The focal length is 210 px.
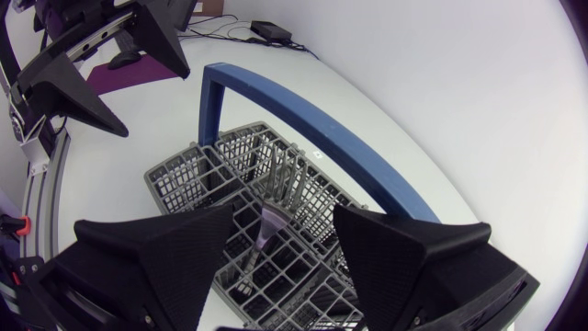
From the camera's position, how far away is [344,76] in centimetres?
76.4

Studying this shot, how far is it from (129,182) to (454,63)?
0.792m

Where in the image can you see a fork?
(286, 175)

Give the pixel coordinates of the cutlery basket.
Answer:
(184, 184)

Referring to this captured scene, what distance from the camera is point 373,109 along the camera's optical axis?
0.628m

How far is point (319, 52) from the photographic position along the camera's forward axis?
2.767ft

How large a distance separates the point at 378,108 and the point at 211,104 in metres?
0.632

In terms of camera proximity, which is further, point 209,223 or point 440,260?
point 209,223

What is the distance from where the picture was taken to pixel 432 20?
0.402 metres

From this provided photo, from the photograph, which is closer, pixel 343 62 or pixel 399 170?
pixel 399 170

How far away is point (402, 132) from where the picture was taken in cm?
58.0

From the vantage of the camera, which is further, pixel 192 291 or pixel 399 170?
pixel 399 170

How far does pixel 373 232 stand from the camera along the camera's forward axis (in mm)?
65

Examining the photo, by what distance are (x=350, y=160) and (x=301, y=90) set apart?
0.536m

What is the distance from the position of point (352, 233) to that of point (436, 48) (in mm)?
638

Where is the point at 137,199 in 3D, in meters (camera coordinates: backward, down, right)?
(-0.250, 0.066, -0.221)

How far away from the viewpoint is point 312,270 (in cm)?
14.2

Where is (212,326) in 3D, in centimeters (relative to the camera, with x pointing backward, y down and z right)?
(-16.8, 19.8, -8.4)

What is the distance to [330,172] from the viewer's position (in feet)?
1.264
